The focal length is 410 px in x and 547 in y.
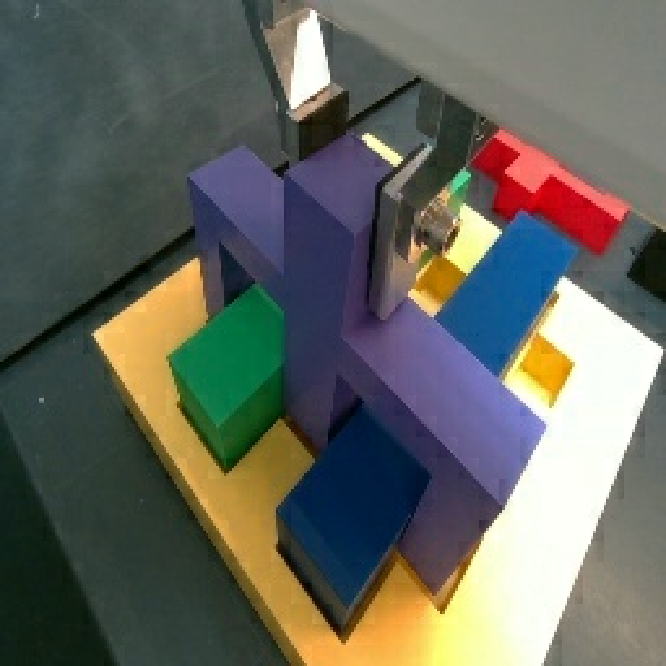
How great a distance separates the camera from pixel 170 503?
0.23m

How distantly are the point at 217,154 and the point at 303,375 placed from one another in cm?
22.5

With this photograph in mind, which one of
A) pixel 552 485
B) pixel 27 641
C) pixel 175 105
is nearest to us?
pixel 27 641

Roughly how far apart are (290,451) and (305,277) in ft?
0.25

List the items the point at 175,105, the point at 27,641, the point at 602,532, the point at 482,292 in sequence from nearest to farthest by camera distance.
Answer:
the point at 27,641 → the point at 482,292 → the point at 602,532 → the point at 175,105

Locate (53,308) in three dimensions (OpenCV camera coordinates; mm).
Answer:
(-187, -14, 277)

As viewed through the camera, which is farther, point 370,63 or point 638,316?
point 370,63

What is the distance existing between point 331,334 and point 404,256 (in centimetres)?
3.9

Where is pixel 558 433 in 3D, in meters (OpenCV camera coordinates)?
(0.118, 0.037, 0.204)

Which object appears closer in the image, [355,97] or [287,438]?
[287,438]

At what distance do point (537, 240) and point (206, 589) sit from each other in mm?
231

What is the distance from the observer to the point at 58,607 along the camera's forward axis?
180 mm

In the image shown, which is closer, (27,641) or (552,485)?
(27,641)

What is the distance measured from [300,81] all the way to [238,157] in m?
0.07

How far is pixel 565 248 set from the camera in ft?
0.76

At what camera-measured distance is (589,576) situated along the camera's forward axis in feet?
0.73

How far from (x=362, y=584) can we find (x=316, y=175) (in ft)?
0.34

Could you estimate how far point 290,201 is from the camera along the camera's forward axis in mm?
131

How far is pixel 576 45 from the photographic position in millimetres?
54

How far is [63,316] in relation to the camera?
0.28 metres

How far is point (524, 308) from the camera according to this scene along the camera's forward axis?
0.21 m

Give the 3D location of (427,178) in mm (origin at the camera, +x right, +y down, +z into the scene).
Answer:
(28, -32, 109)

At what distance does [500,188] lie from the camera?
0.36 metres
